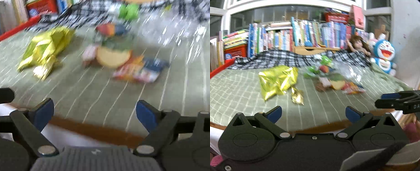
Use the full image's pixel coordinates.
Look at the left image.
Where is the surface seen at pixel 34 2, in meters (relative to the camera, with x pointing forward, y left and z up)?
(0.821, 0.401, 0.461)

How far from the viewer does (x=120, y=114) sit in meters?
0.20

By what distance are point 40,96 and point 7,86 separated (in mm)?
120

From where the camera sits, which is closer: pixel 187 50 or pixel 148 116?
pixel 148 116

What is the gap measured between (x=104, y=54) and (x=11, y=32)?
605mm

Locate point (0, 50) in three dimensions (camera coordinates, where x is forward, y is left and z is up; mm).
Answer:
(560, 406, 126)

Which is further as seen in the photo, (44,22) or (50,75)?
(44,22)

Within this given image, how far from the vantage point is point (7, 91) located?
18.4 cm

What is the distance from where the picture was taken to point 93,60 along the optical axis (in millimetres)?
322

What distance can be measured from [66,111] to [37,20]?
75.8 cm

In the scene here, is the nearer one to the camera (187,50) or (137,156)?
(137,156)

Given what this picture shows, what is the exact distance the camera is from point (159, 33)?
0.30 metres

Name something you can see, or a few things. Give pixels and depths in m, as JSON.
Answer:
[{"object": "green wrapper", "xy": [129, 10], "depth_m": 0.364}, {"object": "crumpled gold foil bag", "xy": [46, 49], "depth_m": 0.367}]

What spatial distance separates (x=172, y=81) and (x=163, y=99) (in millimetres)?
40

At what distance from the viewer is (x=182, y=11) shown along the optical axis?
1.645ft

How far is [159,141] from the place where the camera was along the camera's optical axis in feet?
0.22

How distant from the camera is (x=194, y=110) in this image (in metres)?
0.18

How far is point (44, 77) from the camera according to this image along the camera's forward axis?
319 millimetres
